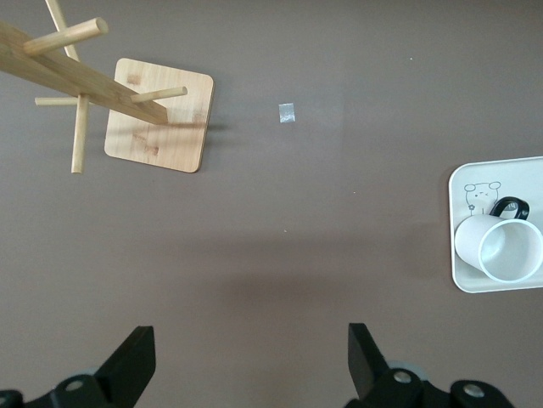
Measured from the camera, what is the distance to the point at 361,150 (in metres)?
0.539

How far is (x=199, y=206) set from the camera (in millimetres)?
555

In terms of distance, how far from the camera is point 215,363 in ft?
1.921

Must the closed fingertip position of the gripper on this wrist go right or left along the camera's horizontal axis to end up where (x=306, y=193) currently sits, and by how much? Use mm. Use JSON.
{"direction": "right", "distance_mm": 64}

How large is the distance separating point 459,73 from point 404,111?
0.344 ft

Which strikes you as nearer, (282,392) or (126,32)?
(126,32)

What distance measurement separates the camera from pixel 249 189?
550 millimetres

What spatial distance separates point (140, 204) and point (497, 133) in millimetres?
603

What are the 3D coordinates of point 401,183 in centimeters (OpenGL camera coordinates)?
(21.1, 4.1, -54.3)

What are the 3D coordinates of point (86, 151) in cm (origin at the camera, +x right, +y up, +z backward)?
(-31.6, 9.4, -55.0)

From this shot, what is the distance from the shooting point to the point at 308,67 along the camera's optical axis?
526 mm

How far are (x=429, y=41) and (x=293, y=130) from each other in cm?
25.6

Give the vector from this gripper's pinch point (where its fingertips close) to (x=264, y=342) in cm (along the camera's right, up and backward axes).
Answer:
(-0.7, -17.5, -41.5)

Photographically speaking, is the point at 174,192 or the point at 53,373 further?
the point at 53,373

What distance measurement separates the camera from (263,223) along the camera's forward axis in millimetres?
556

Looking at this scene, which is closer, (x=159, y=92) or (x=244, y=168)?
(x=159, y=92)

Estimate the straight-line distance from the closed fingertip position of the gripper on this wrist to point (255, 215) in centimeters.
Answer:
39.4

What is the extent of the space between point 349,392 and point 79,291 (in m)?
0.514

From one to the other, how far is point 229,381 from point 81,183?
43.4cm

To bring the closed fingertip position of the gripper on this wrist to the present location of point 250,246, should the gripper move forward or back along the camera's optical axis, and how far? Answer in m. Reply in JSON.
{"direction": "forward", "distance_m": 0.396}

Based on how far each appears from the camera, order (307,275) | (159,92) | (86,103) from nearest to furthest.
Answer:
(86,103)
(159,92)
(307,275)

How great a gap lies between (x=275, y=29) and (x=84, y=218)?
44.8 cm

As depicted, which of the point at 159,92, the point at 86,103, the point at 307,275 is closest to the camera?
the point at 86,103

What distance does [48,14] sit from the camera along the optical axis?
0.527 metres

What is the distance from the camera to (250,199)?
1.811ft

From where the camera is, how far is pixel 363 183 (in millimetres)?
545

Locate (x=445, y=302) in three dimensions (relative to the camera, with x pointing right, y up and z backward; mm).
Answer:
(295, -163, -564)
